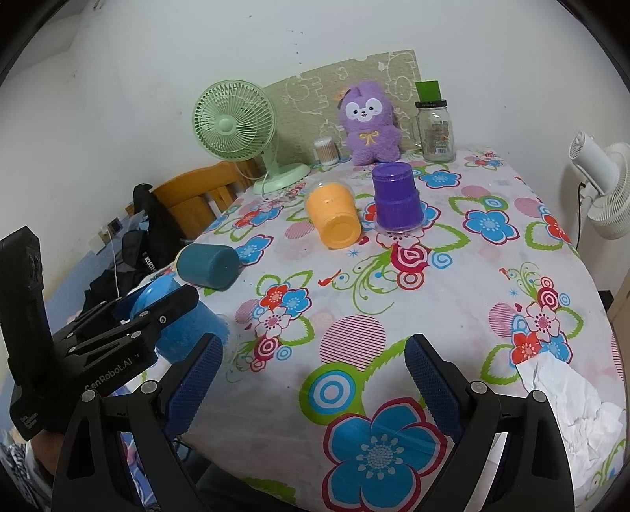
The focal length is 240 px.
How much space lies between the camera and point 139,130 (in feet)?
2.431

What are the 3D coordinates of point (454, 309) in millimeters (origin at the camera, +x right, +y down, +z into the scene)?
(128, 36, 191)

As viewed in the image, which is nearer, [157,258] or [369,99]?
[369,99]

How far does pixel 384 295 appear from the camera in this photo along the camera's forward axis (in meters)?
0.234

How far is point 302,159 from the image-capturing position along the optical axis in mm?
700

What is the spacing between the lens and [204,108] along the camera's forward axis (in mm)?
447

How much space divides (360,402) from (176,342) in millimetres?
147

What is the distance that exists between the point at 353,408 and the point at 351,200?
250 mm

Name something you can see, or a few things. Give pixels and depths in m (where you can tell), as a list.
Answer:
- crumpled tissue (567, 398)
- floral tablecloth (394, 299): 0.225 m

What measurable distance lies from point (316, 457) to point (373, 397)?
0.063 meters

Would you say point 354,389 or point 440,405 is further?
point 354,389

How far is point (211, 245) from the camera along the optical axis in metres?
0.337

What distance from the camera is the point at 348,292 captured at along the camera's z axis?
0.253m

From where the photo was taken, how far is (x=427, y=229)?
0.291 meters

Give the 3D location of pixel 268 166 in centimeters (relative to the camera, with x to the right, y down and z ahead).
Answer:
(-12.5, -28.7, 62.5)

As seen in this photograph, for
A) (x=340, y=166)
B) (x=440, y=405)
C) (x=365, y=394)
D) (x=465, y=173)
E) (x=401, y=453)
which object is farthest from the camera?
(x=340, y=166)

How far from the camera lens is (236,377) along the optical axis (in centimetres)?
21.2

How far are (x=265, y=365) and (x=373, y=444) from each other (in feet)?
0.404
